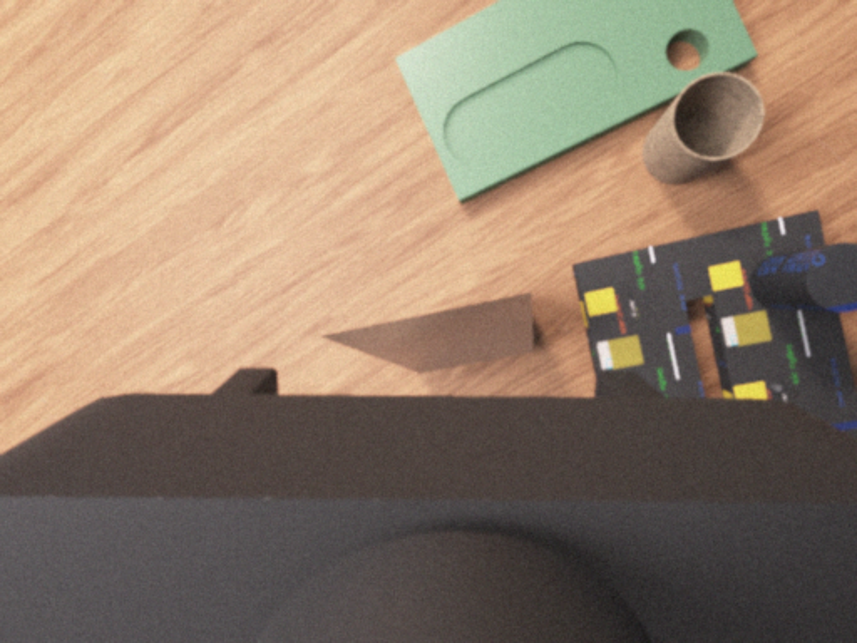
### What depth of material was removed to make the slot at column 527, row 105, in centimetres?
0.3 centimetres

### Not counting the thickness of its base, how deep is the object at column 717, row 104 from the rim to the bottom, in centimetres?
6.2 centimetres

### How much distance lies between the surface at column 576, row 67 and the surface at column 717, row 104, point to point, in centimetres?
9.0 centimetres

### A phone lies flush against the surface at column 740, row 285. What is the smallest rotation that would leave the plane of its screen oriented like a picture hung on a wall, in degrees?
89°

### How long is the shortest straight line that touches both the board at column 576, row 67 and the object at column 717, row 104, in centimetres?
0.8 centimetres

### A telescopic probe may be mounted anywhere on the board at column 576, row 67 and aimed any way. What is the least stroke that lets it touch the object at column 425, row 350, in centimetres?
7.3 centimetres

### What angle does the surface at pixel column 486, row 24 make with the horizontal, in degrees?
0°

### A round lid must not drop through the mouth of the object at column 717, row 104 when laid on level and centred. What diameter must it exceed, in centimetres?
4.5 centimetres

